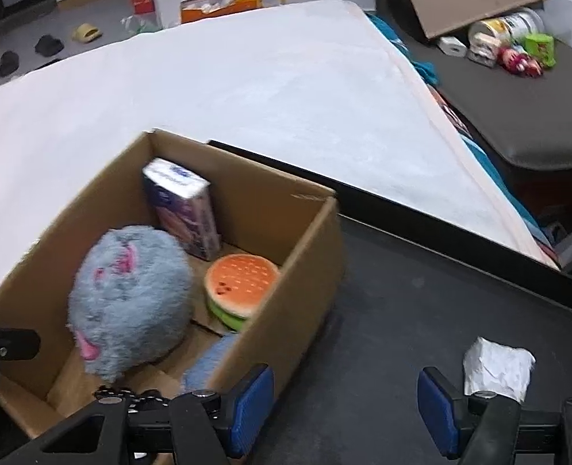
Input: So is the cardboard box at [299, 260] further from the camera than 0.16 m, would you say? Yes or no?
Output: yes
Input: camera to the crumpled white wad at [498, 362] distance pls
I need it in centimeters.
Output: ~23.9 cm
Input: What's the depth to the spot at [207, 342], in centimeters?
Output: ~28.9 cm
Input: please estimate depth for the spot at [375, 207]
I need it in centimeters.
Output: ~33.3 cm
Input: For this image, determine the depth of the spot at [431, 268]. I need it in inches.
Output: ~12.5 in
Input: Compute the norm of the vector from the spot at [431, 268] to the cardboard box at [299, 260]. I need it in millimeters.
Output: ~147 mm
